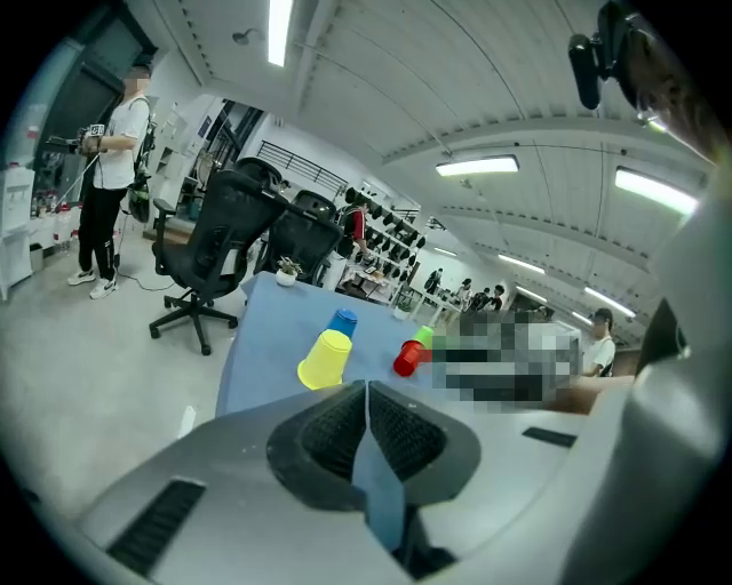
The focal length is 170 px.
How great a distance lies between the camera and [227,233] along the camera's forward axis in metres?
0.751

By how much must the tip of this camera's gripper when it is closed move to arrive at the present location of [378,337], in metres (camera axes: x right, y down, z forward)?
(0.036, 0.074, 0.399)

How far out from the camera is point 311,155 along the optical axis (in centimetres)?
537.0

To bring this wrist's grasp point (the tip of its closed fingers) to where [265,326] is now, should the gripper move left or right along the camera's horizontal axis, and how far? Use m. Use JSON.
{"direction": "left", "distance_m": 0.203}

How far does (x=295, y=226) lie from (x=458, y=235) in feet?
14.763

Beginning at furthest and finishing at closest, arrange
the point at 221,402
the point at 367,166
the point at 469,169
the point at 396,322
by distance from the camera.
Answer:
1. the point at 367,166
2. the point at 469,169
3. the point at 396,322
4. the point at 221,402

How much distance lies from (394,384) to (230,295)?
1856 millimetres

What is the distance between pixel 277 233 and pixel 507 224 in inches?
145.20

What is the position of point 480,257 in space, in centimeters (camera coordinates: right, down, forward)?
(351.3, -113.6, 451.8)

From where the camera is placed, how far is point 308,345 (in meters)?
0.328

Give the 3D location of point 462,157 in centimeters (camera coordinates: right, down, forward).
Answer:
(141.2, -197.7, 186.2)

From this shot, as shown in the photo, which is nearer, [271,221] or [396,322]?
[396,322]

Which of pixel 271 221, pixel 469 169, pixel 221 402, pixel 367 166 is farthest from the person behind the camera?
pixel 367 166

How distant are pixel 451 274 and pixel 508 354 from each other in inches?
208.70

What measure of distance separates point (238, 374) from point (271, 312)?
0.196m

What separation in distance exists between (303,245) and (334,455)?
4.127 ft

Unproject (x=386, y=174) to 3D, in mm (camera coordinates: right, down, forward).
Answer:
(473, -2541, 3153)

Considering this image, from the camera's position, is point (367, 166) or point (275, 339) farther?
point (367, 166)

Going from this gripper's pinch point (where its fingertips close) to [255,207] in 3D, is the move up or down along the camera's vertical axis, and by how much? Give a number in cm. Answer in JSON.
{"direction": "up", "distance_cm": 51.2}

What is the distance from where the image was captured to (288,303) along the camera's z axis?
1.469 ft

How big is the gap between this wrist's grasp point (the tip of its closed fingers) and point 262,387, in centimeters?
18.0

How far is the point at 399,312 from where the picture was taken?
771mm

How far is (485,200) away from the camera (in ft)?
7.371

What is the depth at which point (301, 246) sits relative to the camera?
1171 mm

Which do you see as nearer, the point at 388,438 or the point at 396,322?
the point at 388,438

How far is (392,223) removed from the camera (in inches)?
123.22

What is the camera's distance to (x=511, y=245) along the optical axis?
3.309 m
